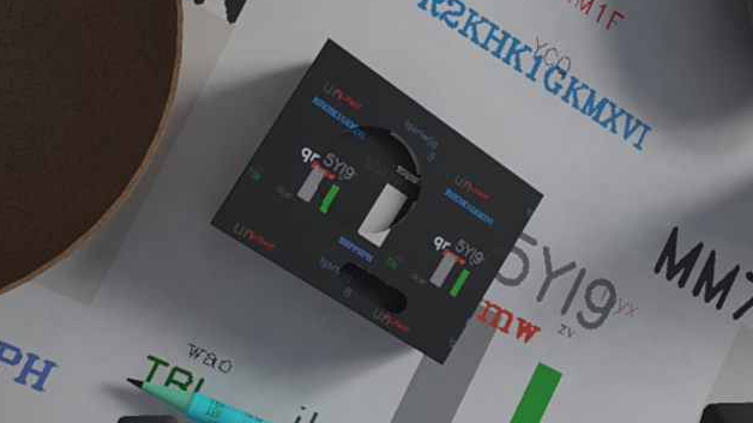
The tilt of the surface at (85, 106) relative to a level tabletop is 42°.
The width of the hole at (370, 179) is 0.038 meters.
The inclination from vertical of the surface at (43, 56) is 90°.
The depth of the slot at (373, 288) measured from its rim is 0.005 meters.
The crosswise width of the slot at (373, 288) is 0.009 meters.
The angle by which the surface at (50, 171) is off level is 43°.
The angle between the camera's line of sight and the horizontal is 76°.
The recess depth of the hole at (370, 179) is 0.004 meters.
